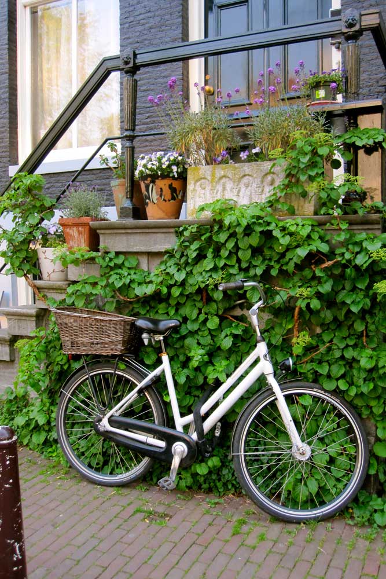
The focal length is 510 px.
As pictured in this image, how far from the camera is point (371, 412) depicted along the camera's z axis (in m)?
2.94

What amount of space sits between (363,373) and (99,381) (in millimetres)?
1834

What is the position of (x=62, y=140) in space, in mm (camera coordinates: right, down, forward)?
(-1845, -2103, 7246)

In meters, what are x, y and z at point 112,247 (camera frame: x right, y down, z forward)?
(-0.57, -0.30, 3.65)

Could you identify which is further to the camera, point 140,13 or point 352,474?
point 140,13

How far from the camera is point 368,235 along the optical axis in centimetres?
285

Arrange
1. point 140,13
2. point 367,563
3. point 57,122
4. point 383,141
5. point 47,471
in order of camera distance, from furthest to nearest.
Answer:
point 140,13
point 57,122
point 47,471
point 383,141
point 367,563

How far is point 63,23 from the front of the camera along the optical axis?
7.32 metres

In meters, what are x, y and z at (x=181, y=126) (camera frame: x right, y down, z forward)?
(-0.08, -1.15, 3.63)

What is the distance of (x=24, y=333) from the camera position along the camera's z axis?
4145 millimetres

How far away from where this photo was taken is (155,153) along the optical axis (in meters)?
3.71

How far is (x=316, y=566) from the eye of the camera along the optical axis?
8.07ft

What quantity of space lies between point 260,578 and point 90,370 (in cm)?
170

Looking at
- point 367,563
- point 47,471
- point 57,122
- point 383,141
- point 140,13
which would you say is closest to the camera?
point 367,563

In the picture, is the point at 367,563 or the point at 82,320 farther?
the point at 82,320

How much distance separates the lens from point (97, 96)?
700 cm

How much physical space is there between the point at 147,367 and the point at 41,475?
1.03m

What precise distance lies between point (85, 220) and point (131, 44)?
3.56m

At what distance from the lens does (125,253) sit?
3633 mm

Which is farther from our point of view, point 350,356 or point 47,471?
point 47,471

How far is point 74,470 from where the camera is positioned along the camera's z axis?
11.8ft

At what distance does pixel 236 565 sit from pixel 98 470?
1383mm

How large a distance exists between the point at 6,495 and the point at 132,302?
1.82 meters
